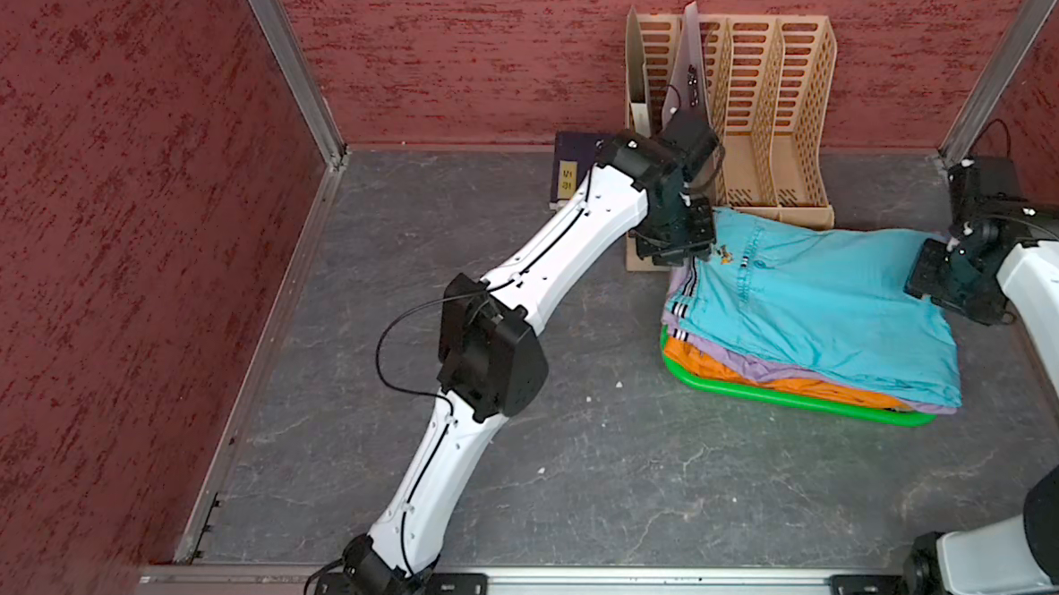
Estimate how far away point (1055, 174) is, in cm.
99.4
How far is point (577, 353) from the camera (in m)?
0.969
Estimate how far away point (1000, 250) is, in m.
0.578
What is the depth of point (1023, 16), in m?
1.018
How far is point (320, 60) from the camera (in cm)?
110.9
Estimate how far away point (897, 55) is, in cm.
110.5
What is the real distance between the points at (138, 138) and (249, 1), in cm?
32.3
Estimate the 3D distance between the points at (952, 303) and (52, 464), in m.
0.961
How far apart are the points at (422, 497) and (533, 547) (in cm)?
23.7
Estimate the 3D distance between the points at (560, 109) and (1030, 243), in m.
0.823
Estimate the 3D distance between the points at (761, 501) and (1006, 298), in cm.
42.8
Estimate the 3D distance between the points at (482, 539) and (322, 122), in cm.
77.9
